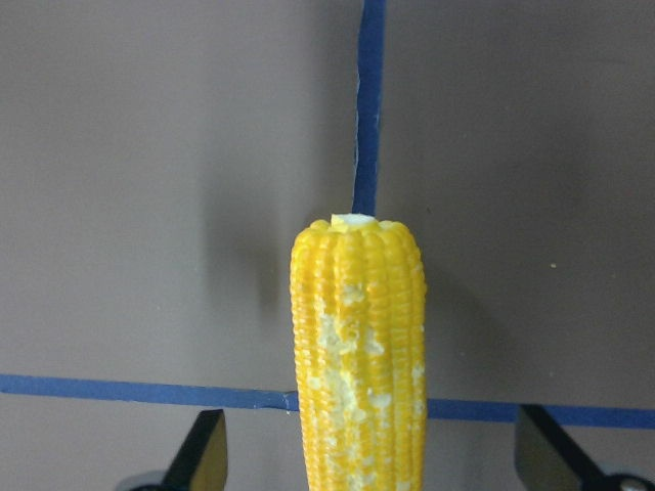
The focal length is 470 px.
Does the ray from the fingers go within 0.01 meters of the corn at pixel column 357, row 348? No.
